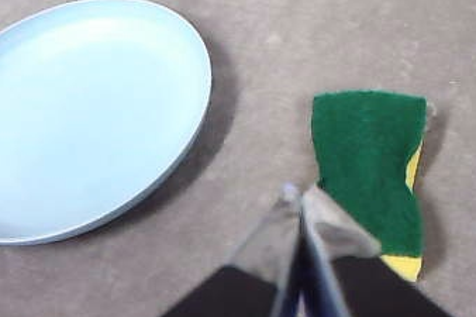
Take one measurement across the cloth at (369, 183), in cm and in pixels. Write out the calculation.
Actual size ≈ 5.2 cm
Edges: (318, 183), (413, 184)
Size in the image = sqrt((413 - 318)^2 + (184 - 183)^2) = 95 px
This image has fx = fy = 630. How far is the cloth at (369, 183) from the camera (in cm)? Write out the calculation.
Distance = focal length * actual size / size in the image = 630 * 5.2 / 95 = 34.5 cm
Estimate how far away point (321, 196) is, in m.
0.126
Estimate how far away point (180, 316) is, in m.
0.082
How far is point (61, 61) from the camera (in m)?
0.472
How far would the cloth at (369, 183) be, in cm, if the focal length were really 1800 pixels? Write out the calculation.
Distance = focal length * actual size / size in the image = 1800 * 5.2 / 95 = 98.5 cm
